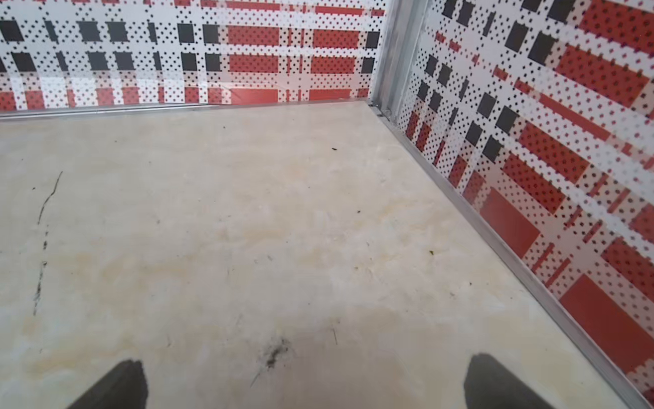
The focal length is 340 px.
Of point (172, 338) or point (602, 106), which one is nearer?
point (172, 338)

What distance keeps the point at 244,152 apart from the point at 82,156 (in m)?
0.16

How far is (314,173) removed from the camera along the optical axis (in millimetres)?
357

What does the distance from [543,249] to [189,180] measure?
1.146 feet

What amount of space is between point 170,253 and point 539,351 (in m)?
0.27

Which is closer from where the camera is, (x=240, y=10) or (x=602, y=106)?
(x=602, y=106)

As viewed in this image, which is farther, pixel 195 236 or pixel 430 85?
pixel 430 85

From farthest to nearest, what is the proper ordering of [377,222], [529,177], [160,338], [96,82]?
[96,82]
[529,177]
[377,222]
[160,338]

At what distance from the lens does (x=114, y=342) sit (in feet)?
0.65

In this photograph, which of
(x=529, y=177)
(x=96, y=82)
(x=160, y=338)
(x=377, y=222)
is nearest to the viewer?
(x=160, y=338)

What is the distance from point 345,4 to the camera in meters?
0.46

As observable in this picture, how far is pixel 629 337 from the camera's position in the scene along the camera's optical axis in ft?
0.93

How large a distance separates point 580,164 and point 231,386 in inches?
12.65

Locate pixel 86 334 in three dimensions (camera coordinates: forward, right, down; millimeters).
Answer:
(199, -150, 75)

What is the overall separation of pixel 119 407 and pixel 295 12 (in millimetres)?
462

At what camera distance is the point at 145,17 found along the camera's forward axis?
39.0 cm

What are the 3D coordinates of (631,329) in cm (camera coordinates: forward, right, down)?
(28.3, 23.5, 9.1)

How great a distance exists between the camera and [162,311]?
0.717 ft

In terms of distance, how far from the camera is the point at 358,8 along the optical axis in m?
0.46

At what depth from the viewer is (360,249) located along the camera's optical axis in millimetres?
289

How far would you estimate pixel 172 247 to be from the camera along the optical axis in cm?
25.7

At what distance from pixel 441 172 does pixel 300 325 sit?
1.024ft

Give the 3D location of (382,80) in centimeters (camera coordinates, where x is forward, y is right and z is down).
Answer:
(51.7, 8.3, -17.7)
